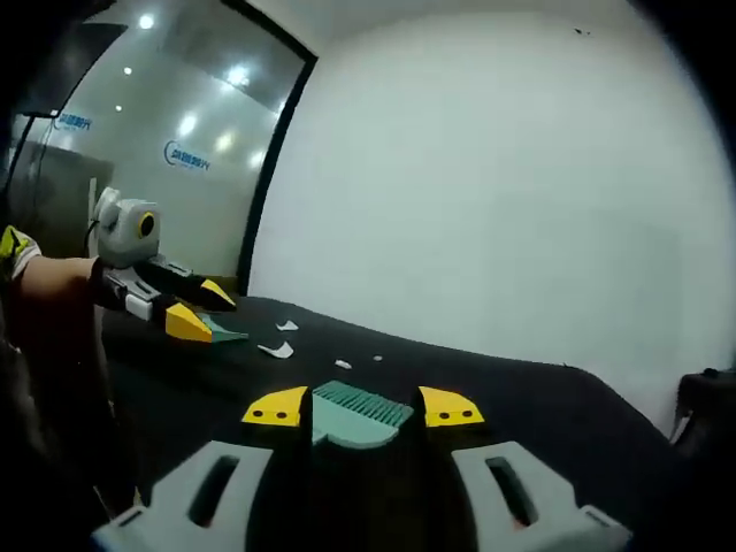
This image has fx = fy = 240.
distance from camera to pixel <196, 411>? A rough figure will do. Say it as you would aloud.
Sixteen centimetres.

Check if the broom at <357, 416> is closer to camera than pixel <385, 211>.
Yes.

Compute the depth of pixel <281, 138> in camera coordinates. A rough figure will do. Say it as you would aloud.
One hundred eleven centimetres.

I wonder if pixel <419, 178> is further away from the camera than pixel <300, 121>.
No.

Estimate depth: pixel <370, 274>. A rough figure will do. Say it as you would aloud.
Seventy-eight centimetres.

